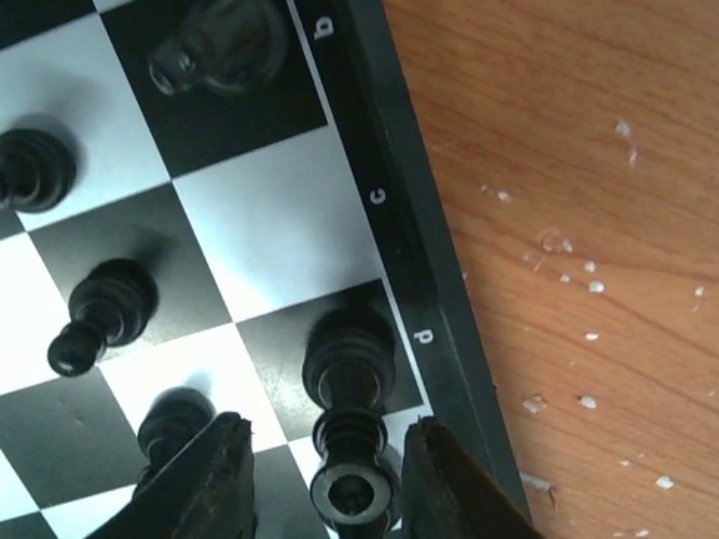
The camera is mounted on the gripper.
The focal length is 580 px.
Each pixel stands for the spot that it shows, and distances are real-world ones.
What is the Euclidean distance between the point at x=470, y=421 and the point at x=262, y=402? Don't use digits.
Two inches.

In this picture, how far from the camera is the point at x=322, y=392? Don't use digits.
Four inches.

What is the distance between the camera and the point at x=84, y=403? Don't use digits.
Five inches.

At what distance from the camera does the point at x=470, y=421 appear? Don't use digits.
Five inches.

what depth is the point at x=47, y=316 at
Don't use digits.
Five inches.

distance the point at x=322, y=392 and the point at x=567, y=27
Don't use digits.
Three inches.

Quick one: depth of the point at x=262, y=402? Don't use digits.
Five inches.

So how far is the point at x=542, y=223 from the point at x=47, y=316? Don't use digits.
Four inches.

